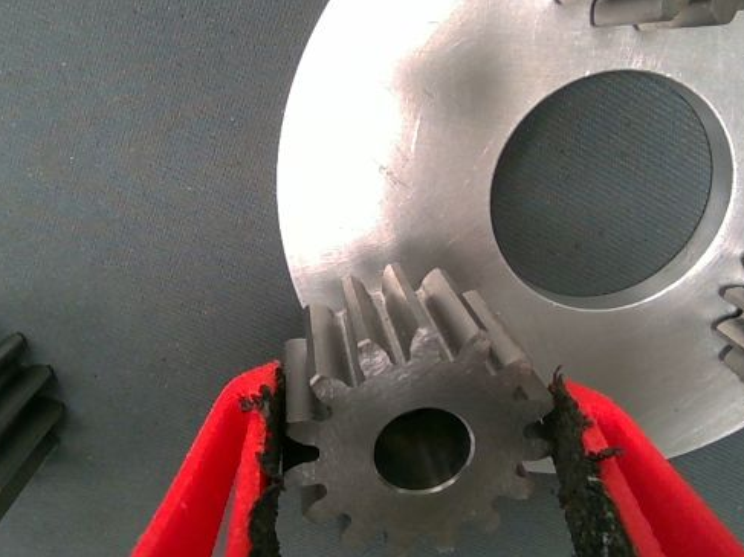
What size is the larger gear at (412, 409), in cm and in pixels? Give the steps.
True span: about 3.8 cm
Endpoints: (287, 413), (550, 406)
Span in the image = sqrt((550 - 287)^2 + (413 - 406)^2) = 263 px
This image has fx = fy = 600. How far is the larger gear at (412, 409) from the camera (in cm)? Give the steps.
Depth = focal length * true span / span in the image = 600 * 3.8 / 263 = 8.7 cm
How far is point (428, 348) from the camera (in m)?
0.08
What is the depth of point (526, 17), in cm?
11.4
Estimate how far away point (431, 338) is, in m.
0.08
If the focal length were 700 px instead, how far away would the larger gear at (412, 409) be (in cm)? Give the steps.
Depth = focal length * true span / span in the image = 700 * 3.8 / 263 = 10.1 cm
